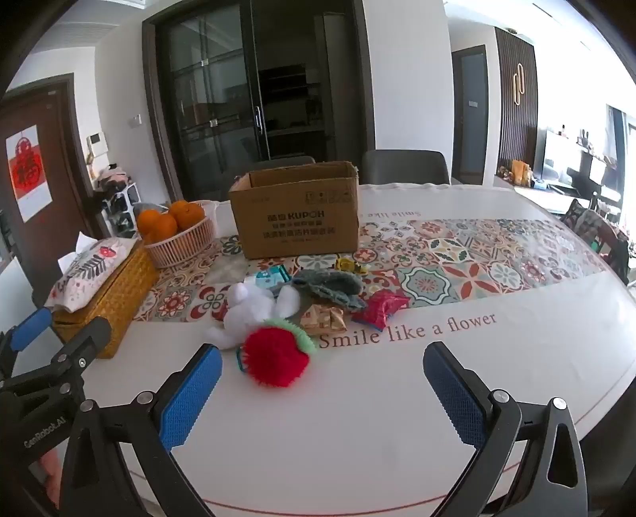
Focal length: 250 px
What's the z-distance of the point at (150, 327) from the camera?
360 mm.

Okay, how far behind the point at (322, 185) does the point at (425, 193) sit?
341 mm.

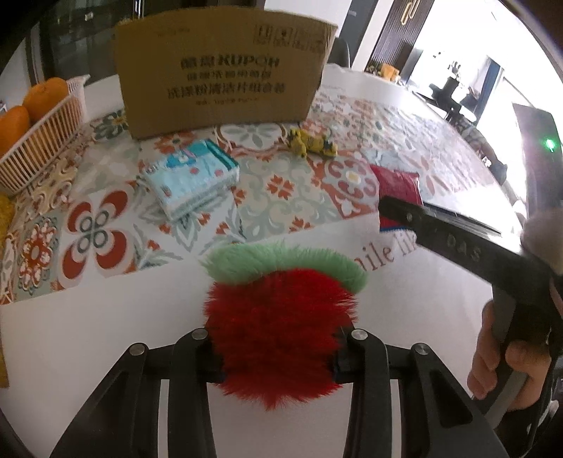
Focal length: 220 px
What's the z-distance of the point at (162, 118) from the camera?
190 mm.

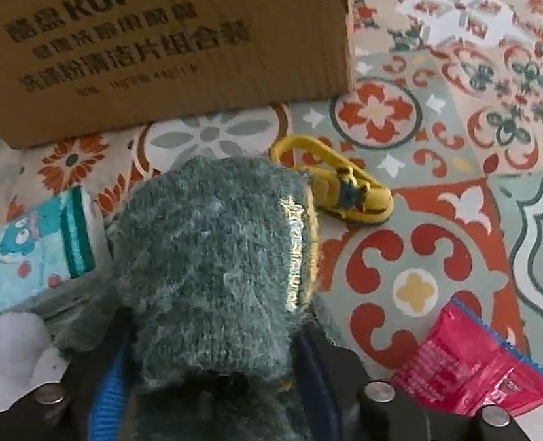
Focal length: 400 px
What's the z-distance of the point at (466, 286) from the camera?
153 mm.

